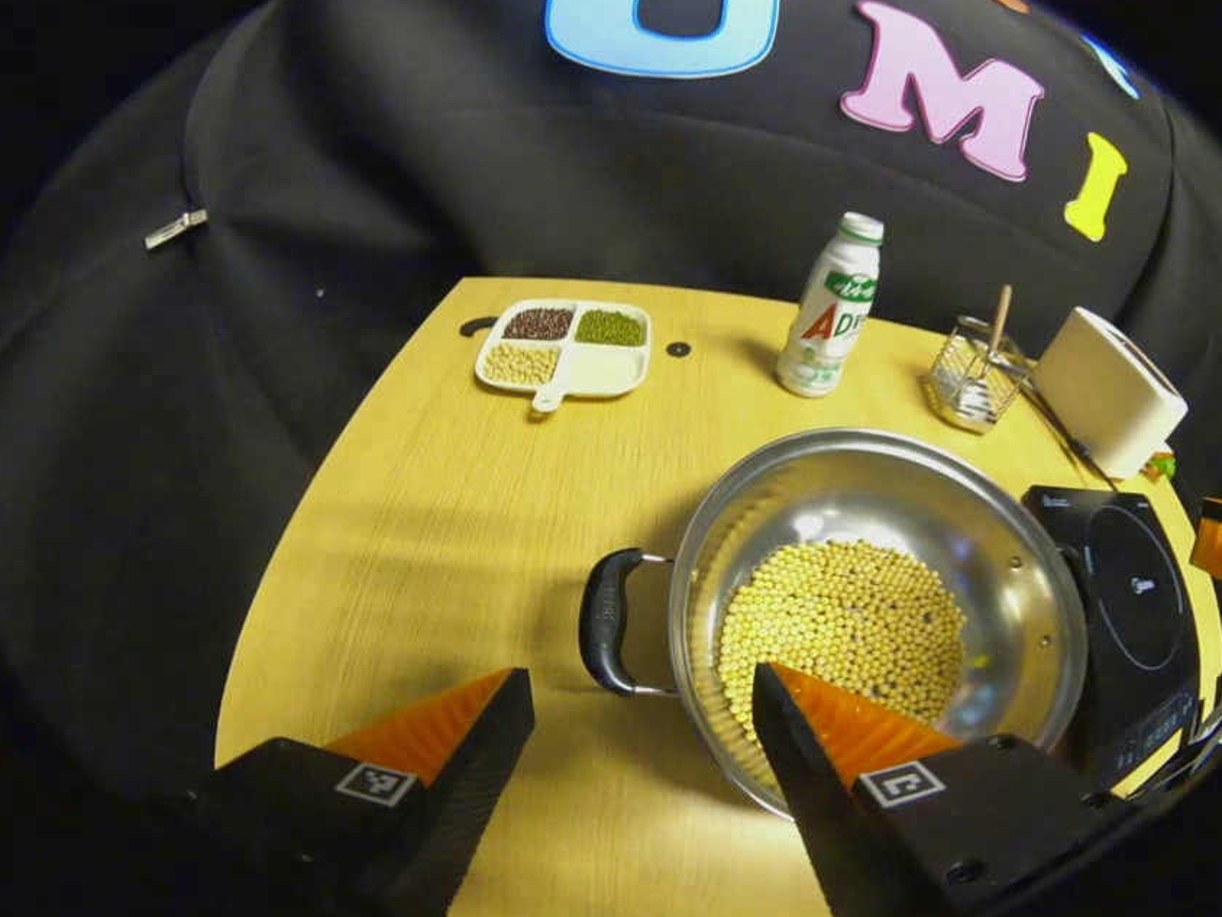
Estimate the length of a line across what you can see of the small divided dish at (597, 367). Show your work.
Real size: about 16.3 cm
Opposite edges: (478, 355), (649, 355)
Apparent size = 649 - 478 = 171 px
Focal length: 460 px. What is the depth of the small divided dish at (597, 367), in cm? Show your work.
Distance = focal length * real size / apparent size = 460 * 16.3 / 171 = 43.8 cm
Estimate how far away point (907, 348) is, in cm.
54.3
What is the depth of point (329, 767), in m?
0.060
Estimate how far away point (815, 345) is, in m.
0.390
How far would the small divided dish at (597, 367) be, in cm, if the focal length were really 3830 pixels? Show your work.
Distance = focal length * real size / apparent size = 3830 * 16.3 / 171 = 365.1 cm
